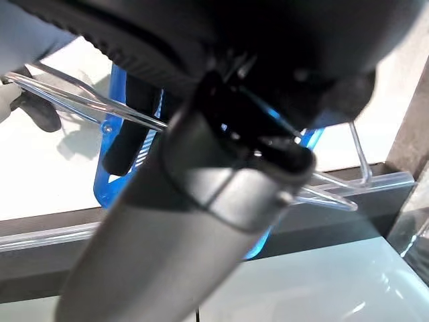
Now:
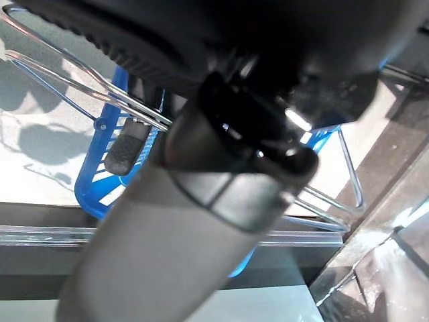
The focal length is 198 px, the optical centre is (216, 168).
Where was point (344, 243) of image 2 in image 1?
[417, 181]
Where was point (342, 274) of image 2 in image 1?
[422, 218]
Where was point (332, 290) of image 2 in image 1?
[414, 238]
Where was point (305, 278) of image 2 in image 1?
[379, 228]
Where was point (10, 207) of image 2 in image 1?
[96, 209]
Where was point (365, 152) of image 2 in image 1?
[416, 73]
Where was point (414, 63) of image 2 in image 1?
out of view
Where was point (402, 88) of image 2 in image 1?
out of view
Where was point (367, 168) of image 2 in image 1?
[423, 89]
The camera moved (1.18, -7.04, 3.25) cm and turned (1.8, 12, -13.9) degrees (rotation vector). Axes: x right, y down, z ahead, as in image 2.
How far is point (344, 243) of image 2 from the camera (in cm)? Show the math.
Same point in image 1: (417, 181)
Lens distortion: small
Without the rotation = (417, 181) rotated by (-1.8, -12, 13.9) degrees = (340, 221)
Disparity in y = 221 - 243 = -22 px
Pixels from centre = 221 - 168 = 53 px
Depth = (focal length * move down - pixels from centre * move ahead) / disparity = (198 * (-7.04) - 53 * 3.25) / (-22) = (-1393.92 - 172.25) / (-22) = -1566.17 / (-22) = 71.2 cm
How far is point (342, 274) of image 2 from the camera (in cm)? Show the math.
Same point in image 1: (422, 218)
Lens distortion: too large to triangulate
Estimated depth ~ 83.4 cm
